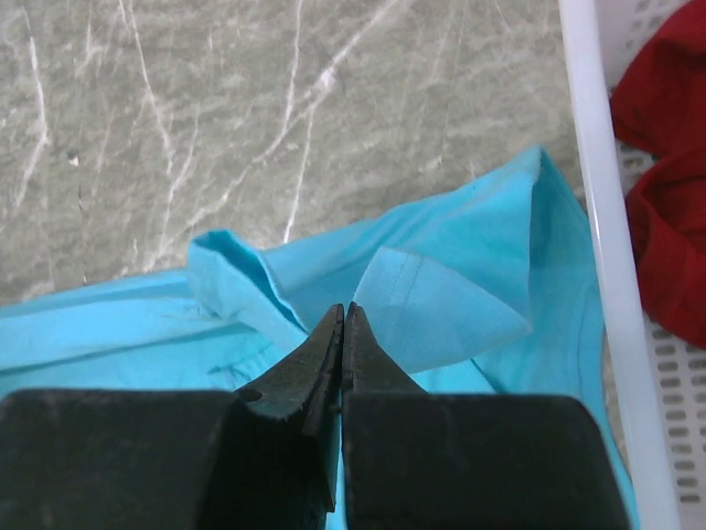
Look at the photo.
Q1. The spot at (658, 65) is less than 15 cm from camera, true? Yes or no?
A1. no

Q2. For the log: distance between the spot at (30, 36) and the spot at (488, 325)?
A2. ~468 mm

